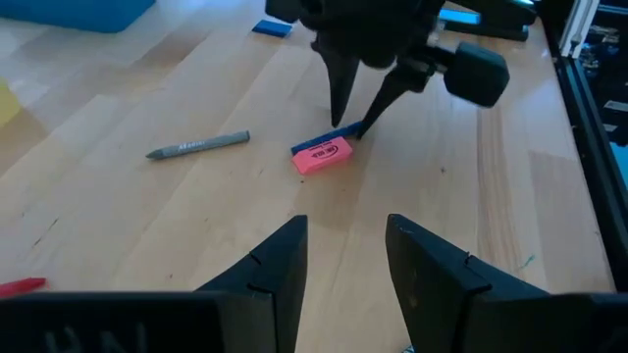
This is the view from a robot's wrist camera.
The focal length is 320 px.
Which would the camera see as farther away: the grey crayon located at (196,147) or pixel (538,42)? Farther: pixel (538,42)
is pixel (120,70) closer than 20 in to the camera Yes.
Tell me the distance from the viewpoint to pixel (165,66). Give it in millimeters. The camera is 361 mm from pixel (165,66).
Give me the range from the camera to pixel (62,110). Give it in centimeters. About 31.0 cm from the camera.
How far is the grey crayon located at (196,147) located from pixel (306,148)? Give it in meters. Straight line: 0.098 m.
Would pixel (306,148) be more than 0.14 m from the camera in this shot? Yes.
